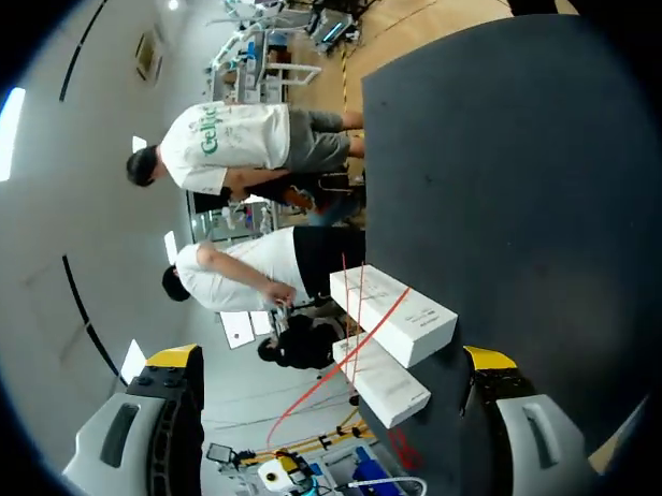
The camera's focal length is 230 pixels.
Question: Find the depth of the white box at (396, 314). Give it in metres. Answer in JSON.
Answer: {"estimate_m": 0.35}

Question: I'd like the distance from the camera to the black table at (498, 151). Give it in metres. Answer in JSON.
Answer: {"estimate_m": 0.22}

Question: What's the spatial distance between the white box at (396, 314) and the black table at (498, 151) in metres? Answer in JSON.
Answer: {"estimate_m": 0.29}

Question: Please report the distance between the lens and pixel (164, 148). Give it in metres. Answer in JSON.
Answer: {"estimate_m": 0.77}

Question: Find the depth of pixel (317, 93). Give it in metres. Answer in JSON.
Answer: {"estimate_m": 2.36}

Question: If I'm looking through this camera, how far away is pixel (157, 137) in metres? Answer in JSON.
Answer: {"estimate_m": 2.89}

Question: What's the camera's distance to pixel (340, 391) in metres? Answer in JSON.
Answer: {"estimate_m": 2.54}

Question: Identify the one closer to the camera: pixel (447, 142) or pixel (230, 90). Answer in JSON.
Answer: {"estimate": "pixel (447, 142)"}

